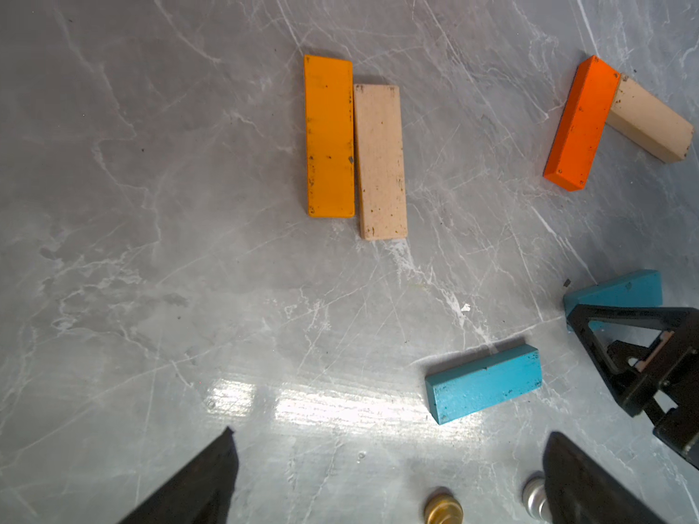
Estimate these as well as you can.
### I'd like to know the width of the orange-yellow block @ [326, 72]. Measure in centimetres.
Around 2.8 cm, I'd say.

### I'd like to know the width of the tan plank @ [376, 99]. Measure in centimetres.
Around 2.9 cm, I'd say.

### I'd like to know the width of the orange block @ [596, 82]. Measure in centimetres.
Around 3.3 cm, I'd say.

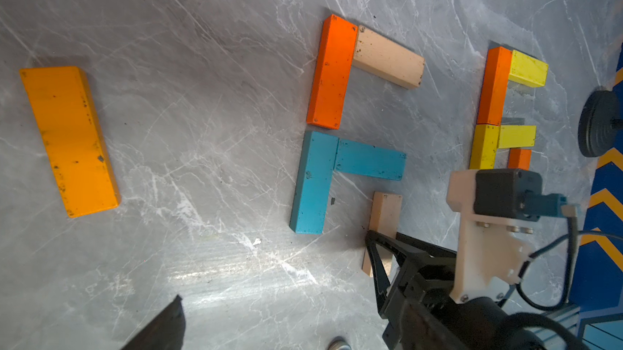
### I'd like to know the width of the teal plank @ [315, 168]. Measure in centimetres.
Around 3.3 cm, I'd say.

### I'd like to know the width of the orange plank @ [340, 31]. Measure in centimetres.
Around 3.1 cm, I'd say.

